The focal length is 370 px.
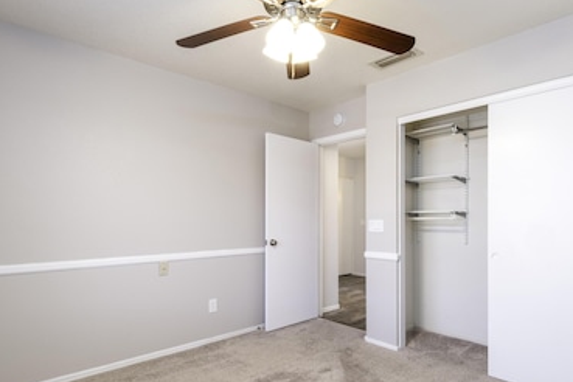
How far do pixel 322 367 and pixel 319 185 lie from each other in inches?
82.5

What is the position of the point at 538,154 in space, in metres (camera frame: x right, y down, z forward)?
(1.73, -0.23, 2.42)

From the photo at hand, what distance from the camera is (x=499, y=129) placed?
2628 millimetres

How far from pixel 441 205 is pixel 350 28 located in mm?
2324

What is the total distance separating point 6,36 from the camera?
8.74 ft

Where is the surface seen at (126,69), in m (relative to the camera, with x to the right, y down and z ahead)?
(-1.25, -0.94, 3.16)

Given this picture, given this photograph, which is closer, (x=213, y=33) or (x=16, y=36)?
(x=213, y=33)

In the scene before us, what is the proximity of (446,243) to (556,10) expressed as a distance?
2.06 m

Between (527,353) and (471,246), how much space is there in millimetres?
1154

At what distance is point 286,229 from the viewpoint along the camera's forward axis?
393cm

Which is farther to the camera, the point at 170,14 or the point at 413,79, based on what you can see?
the point at 413,79

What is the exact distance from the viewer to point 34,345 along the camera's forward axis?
254 centimetres

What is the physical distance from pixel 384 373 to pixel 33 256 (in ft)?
8.73

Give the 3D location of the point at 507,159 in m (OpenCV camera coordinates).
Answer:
(1.60, -0.21, 2.56)

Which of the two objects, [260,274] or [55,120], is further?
[260,274]

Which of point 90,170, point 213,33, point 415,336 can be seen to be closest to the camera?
point 213,33

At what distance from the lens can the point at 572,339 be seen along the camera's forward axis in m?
2.16

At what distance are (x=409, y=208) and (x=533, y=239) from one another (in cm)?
138

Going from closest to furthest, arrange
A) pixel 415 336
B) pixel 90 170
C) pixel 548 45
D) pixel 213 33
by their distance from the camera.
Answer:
1. pixel 213 33
2. pixel 548 45
3. pixel 90 170
4. pixel 415 336

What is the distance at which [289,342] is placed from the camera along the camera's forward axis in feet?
11.0

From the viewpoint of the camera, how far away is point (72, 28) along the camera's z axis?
8.94 ft

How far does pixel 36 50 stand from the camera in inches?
109

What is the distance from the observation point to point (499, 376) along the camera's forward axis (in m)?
2.47
